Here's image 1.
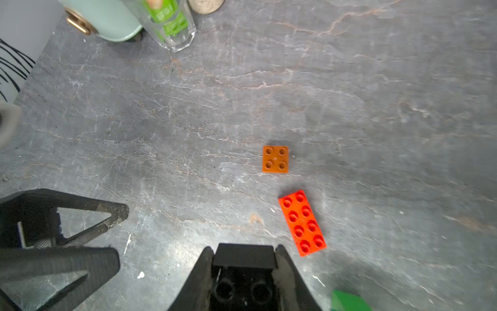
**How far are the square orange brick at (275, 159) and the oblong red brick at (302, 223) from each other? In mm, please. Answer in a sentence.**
The distance of the square orange brick at (275, 159) from the oblong red brick at (302, 223) is about 76 millimetres.

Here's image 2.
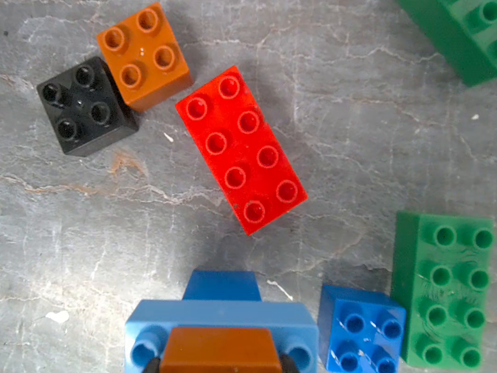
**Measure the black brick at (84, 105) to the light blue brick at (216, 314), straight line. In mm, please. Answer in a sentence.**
In the real scene, the black brick at (84, 105) and the light blue brick at (216, 314) are separated by 101 millimetres, point to point.

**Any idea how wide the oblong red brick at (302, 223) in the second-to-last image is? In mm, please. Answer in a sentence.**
Edge to edge, the oblong red brick at (302, 223) in the second-to-last image spans 32 millimetres.

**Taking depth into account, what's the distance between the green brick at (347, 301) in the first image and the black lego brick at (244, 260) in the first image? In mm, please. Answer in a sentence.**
The black lego brick at (244, 260) in the first image lies at a distance from the green brick at (347, 301) in the first image of about 180 millimetres.

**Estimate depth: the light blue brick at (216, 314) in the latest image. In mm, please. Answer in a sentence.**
Along the camera's viewing axis, the light blue brick at (216, 314) in the latest image is 108 millimetres out.

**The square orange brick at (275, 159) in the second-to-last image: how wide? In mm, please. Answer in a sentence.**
The square orange brick at (275, 159) in the second-to-last image measures 32 millimetres across.

